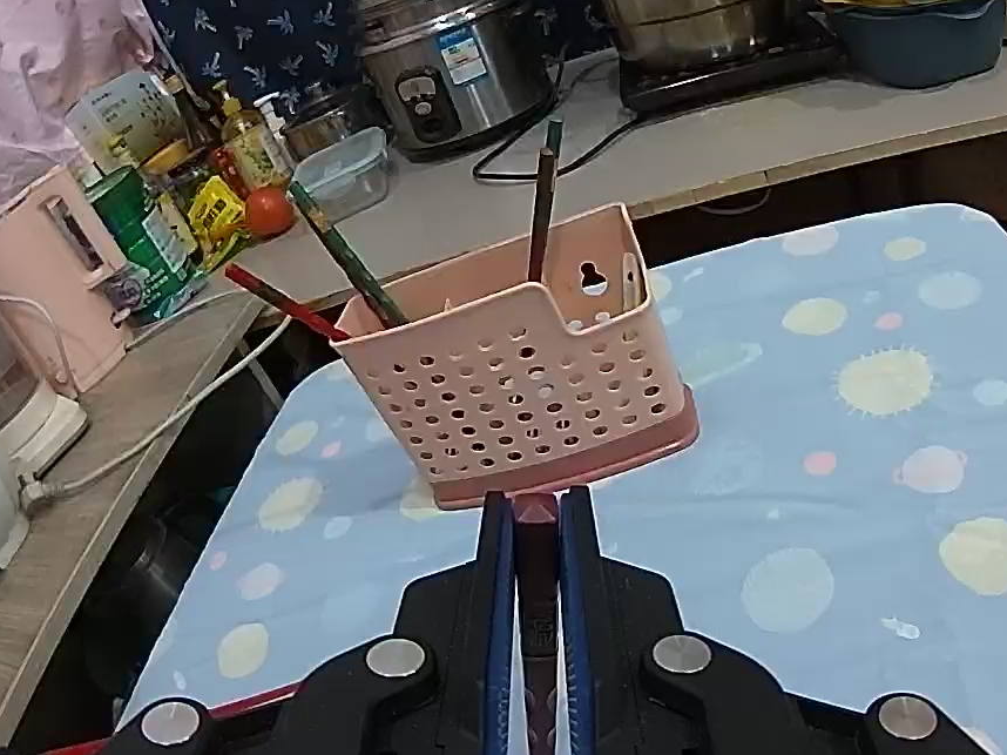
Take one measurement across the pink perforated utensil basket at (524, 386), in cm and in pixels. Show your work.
Actual size ≈ 18.2 cm
Edge pixels: (383, 418), (660, 322)
Size in the image = √((660 − 383)² + (418 − 322)²) = 293 px
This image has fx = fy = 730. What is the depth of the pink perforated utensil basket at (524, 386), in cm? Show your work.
Distance from the camera = focal length × actual size ÷ size in the image = 730 × 18.2 ÷ 293 = 45.3 cm
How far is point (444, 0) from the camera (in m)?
0.899
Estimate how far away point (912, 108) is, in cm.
66.5
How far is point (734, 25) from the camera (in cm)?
79.0
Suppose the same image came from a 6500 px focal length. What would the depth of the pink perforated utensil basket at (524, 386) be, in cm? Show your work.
Distance from the camera = focal length × actual size ÷ size in the image = 6500 × 18.2 ÷ 293 = 403.8 cm
